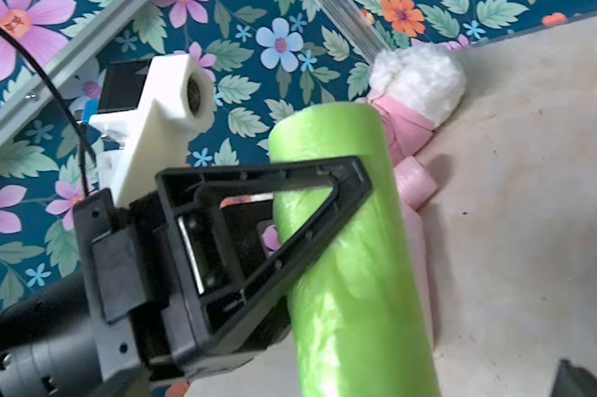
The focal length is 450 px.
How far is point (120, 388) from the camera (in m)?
0.086
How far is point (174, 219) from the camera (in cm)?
14.6
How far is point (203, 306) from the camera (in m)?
0.135
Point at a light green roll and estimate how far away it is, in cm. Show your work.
Location: (368, 376)
Edge pixels: (292, 328), (421, 306)
Span in pixels = sqrt((421 - 292)^2 + (328 - 306)^2) = 131 px
Physical span: about 4.5 cm
Depth = focal length * physical span / span in pixels = 450 * 4.5 / 131 = 15.5 cm
